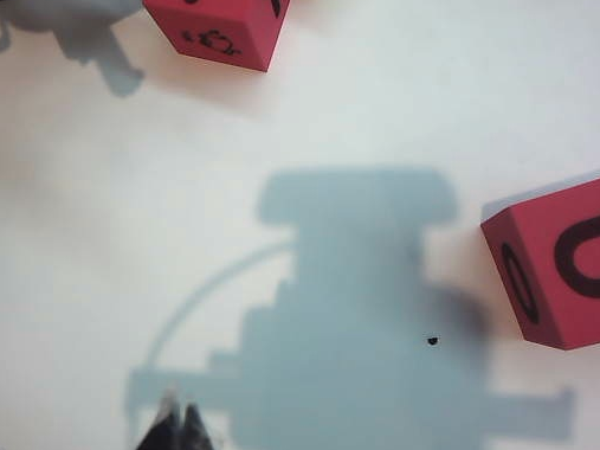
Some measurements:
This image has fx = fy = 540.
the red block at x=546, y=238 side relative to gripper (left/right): right
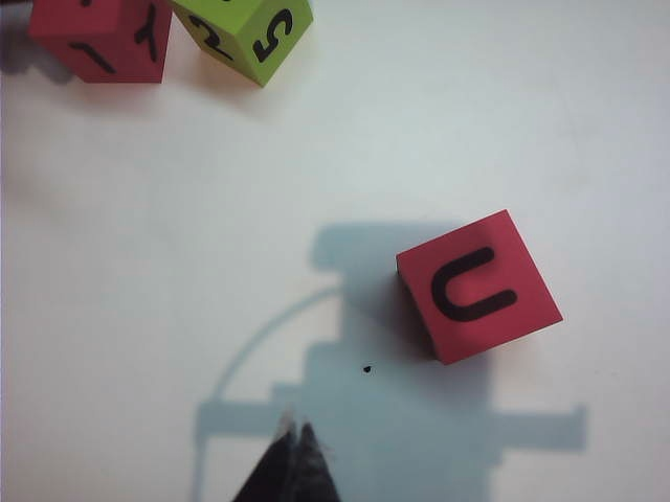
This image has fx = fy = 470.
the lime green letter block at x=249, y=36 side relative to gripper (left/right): left
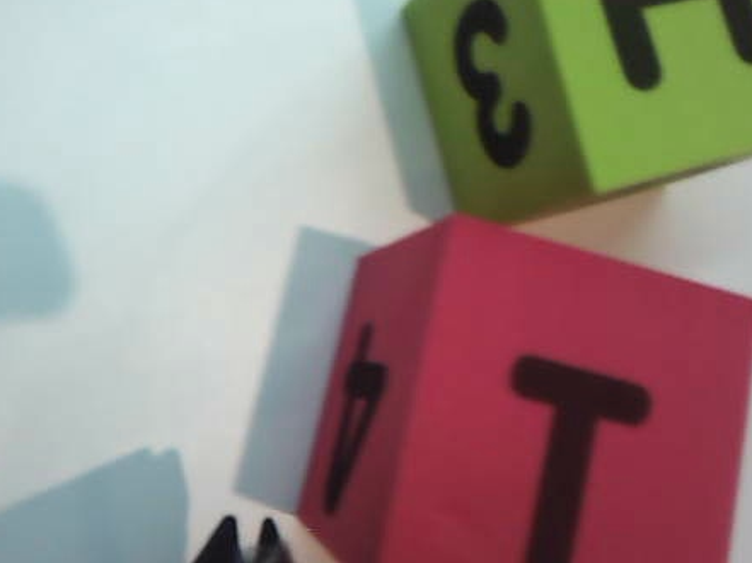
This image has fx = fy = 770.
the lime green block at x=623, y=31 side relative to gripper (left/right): right
